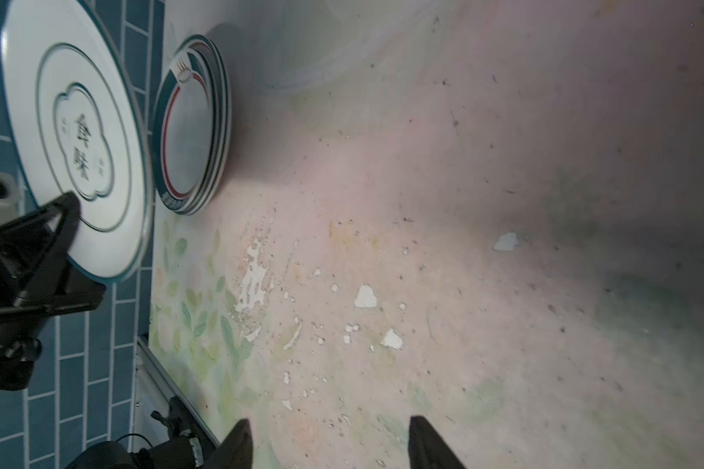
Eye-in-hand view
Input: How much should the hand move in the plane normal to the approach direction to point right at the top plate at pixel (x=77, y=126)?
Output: left: 178 mm, up: 79 mm
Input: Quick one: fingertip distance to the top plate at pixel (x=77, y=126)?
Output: 253 mm
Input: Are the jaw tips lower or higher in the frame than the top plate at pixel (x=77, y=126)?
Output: lower
